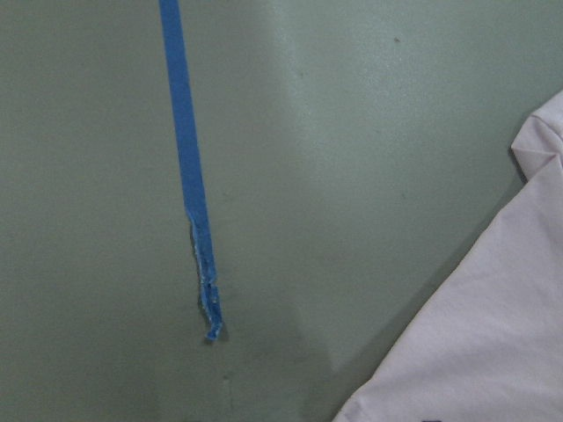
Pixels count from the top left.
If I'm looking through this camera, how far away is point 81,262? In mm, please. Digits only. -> 181
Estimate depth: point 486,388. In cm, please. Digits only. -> 19.2
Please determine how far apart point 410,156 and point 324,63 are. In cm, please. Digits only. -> 6.7
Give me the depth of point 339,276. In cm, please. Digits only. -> 19.5
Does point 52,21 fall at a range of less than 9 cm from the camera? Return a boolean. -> False
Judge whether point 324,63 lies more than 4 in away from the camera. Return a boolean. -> True
